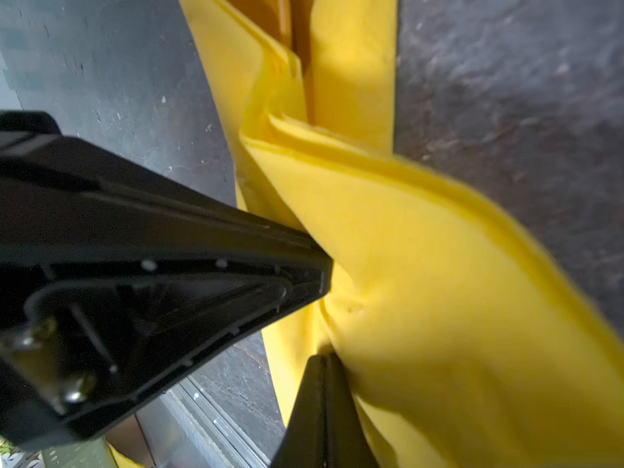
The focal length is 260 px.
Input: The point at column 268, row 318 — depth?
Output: approx. 3.3 in
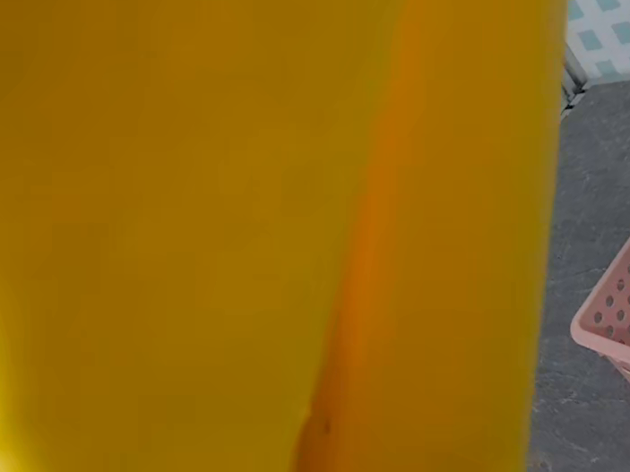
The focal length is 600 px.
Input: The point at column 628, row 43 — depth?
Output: approx. 30.8 in
